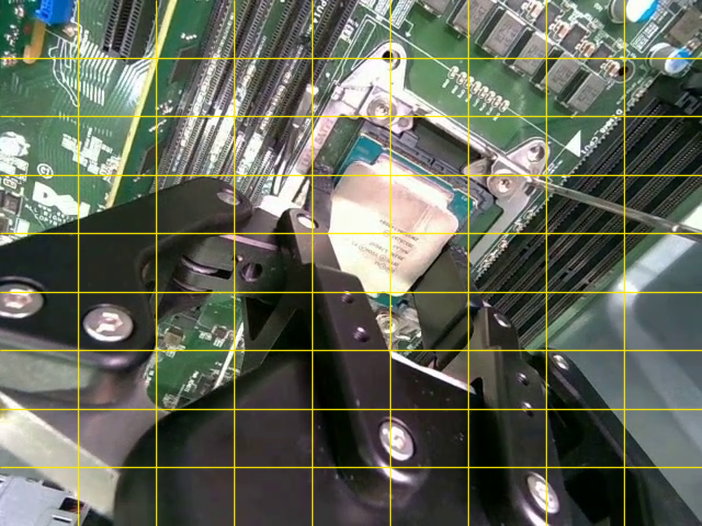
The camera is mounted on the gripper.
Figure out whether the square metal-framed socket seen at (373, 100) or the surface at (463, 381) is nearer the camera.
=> the surface at (463, 381)
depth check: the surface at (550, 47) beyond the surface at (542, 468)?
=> yes
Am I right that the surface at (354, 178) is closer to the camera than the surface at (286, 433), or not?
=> no
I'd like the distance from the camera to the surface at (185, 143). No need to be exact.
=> 5 inches
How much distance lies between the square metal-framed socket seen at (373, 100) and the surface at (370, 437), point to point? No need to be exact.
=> 4 inches
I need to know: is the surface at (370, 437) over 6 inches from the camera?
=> no
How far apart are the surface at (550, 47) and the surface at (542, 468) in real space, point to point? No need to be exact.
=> 4 inches
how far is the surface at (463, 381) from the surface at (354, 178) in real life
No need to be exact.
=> 3 inches
